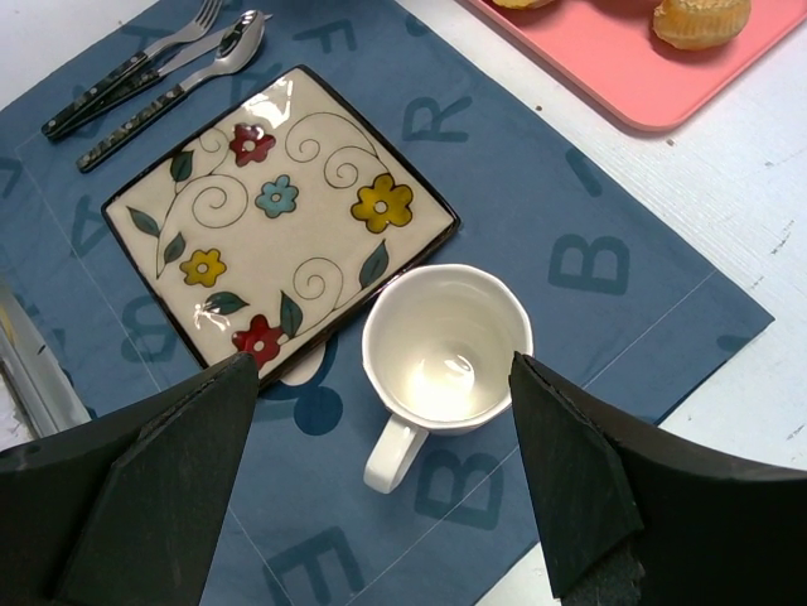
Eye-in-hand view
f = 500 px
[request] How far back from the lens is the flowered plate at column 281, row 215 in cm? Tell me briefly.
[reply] Approximately 39 centimeters.
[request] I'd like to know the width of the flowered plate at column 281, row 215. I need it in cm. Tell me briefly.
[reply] It measures about 21 centimeters.
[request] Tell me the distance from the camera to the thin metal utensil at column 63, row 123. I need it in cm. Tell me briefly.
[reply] Estimated at 44 centimeters.
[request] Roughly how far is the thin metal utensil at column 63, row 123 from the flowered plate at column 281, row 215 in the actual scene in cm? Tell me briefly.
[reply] Somewhere around 23 centimeters.
